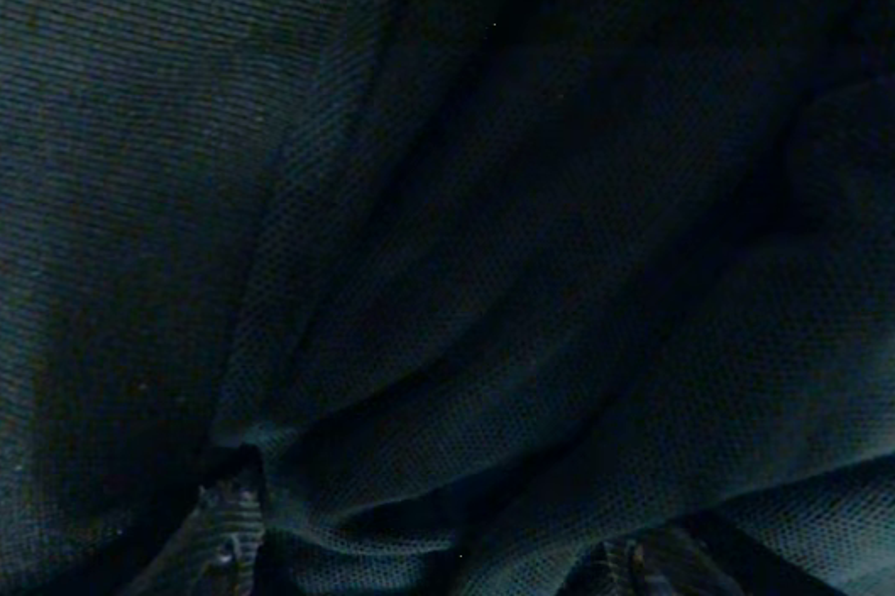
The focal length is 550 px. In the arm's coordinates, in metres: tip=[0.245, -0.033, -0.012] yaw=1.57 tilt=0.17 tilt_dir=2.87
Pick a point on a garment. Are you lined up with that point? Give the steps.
Garment: pixel (498, 251)
Going straight down, the gripper lands at: (426, 486)
Gap right in the picture: about 0.010 m
Gap up in the picture: about 0.042 m
Picture right, in the arm's axes = (cos(yaw), sin(yaw)) = (cos(1.57), sin(1.57)) = (0.001, 1.000)
Picture up, in the arm's axes = (-sin(yaw), cos(yaw)) = (-1.000, 0.001)
Move = gap right * picture right + gap up * picture up = 0.010 * (0.001, 1.000) + 0.042 * (-1.000, 0.001) = (-0.042, 0.010) m
Goal = tip + move = (0.245, -0.033) + (-0.042, 0.010) = (0.203, -0.023) m
Length of the move = sqrt((-0.042)^2 + 0.010^2) = 0.043 m
Lined up (within 0.02 m)? 0.043 >= 0.02, so no
